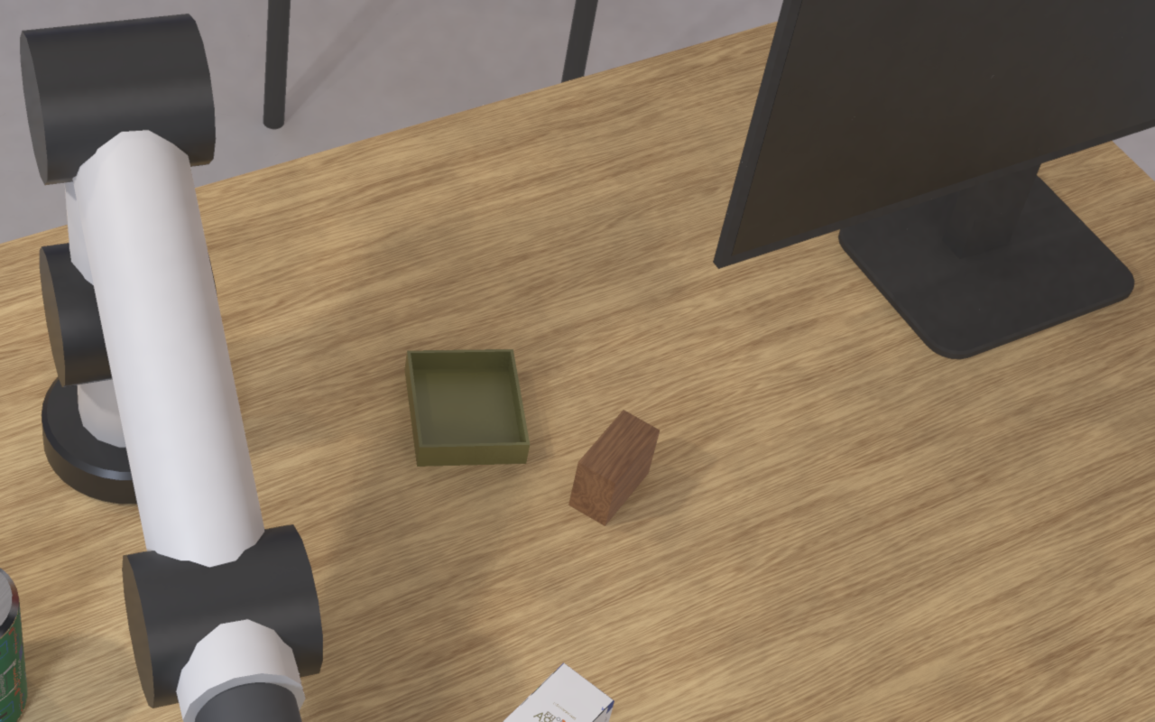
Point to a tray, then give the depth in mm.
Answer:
(466, 407), 1581 mm

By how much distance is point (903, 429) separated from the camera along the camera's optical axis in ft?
5.363

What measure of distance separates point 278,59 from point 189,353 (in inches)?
56.54

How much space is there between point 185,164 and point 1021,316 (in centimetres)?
75.1

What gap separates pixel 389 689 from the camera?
1.404 meters

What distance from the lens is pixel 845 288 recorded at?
1733 millimetres

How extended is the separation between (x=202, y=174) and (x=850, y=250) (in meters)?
1.158

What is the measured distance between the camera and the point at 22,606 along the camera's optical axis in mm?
1408

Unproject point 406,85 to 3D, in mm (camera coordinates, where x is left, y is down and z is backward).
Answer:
(233, -375, -2831)

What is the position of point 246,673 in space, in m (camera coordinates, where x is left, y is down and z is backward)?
(0.194, 0.184, -1.222)

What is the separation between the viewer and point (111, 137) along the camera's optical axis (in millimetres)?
1274

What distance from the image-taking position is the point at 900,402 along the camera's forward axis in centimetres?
165.4

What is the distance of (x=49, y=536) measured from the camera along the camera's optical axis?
1449 mm

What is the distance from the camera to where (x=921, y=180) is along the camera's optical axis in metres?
1.622

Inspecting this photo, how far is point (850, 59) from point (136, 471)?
0.570 meters

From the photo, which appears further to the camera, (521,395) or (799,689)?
(521,395)

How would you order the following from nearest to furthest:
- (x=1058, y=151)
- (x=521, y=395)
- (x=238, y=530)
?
(x=238, y=530) → (x=521, y=395) → (x=1058, y=151)

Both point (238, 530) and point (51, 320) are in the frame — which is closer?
point (238, 530)
